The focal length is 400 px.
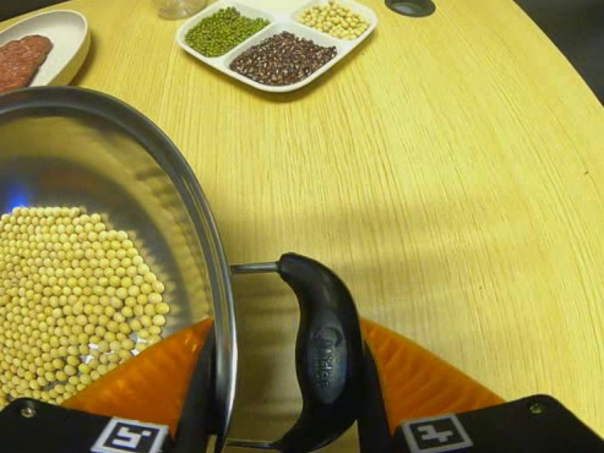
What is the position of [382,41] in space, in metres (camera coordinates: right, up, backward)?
(0.077, 0.188, -0.317)

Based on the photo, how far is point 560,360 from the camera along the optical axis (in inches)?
7.49

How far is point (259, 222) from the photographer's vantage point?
0.246m

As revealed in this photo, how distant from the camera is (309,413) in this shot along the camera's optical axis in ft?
0.350

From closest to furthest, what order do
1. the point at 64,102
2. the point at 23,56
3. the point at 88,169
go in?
the point at 64,102 < the point at 88,169 < the point at 23,56

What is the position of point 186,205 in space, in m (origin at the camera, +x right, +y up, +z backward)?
(-0.041, 0.008, -0.138)

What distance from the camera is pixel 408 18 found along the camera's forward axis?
1.084 feet

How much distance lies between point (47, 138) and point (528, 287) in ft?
0.997

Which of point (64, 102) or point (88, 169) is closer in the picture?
point (64, 102)

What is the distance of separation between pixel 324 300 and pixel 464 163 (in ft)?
0.611

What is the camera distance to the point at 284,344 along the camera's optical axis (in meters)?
0.211

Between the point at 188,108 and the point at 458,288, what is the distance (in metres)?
0.250

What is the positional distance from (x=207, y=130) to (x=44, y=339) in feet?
0.665

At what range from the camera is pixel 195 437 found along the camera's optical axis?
79 millimetres

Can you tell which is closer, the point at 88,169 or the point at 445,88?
the point at 88,169

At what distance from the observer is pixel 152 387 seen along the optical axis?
9.6 centimetres

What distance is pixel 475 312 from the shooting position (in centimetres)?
21.1

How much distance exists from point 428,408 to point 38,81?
17.52 inches

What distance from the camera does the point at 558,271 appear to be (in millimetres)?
216

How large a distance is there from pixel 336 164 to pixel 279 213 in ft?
0.180

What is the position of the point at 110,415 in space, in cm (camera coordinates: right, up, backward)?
(-4.5, -5.5, -7.9)

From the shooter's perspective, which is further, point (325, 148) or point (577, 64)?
point (577, 64)

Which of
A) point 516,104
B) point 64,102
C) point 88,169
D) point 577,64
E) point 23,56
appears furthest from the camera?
point 577,64
